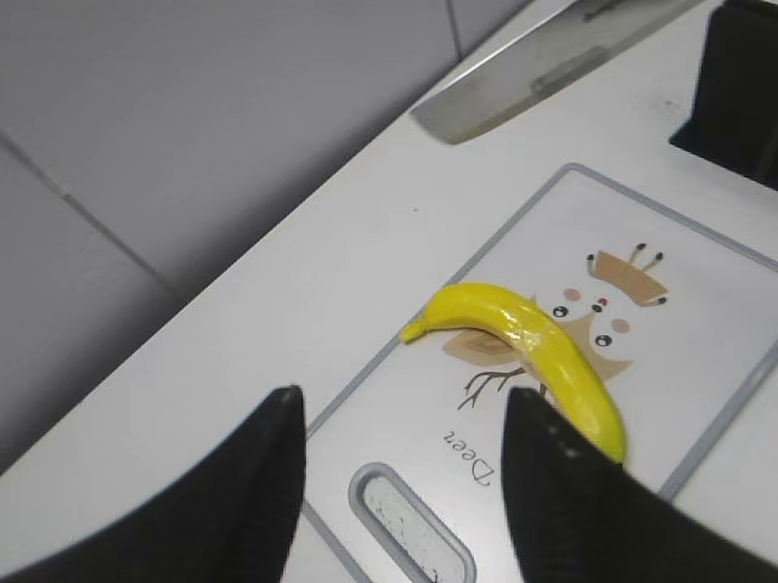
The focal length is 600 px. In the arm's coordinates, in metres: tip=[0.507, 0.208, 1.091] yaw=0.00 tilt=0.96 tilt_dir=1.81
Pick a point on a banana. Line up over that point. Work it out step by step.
Banana: pixel (490, 309)
Where the gripper would land: (557, 579)
Error right in the image: about -0.021 m
Error up in the image: about 0.178 m
Image right, in the arm's axes = (cos(yaw), sin(yaw)) = (cos(0.00), sin(0.00)) = (1.000, 0.000)
Image up, in the arm's axes = (-sin(yaw), cos(yaw)) = (0.000, 1.000)
Move = error right * image right + error up * image up = -0.021 * (1.000, 0.000) + 0.178 * (0.000, 1.000) = (-0.021, 0.178) m
New position = tip + move = (0.507, 0.208) + (-0.021, 0.178) = (0.486, 0.386) m
Length of the move = sqrt((-0.021)^2 + 0.178^2) = 0.179 m
Lined up before moving (within 0.02 m)? 0.179 >= 0.02, so no
